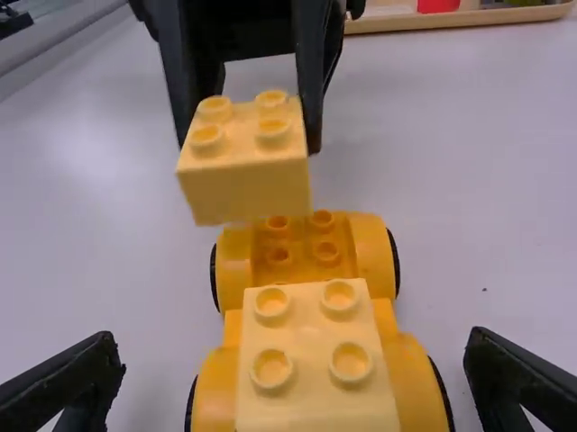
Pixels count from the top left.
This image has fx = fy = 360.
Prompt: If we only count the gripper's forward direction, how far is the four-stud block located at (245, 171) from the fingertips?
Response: 12 millimetres.

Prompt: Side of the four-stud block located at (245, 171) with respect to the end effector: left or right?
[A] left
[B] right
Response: A

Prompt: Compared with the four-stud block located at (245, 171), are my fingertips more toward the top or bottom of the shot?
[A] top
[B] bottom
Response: B

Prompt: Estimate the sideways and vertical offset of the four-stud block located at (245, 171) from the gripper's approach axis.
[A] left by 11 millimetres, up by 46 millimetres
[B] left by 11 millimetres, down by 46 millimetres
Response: A

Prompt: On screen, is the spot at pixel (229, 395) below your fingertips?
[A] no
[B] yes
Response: B

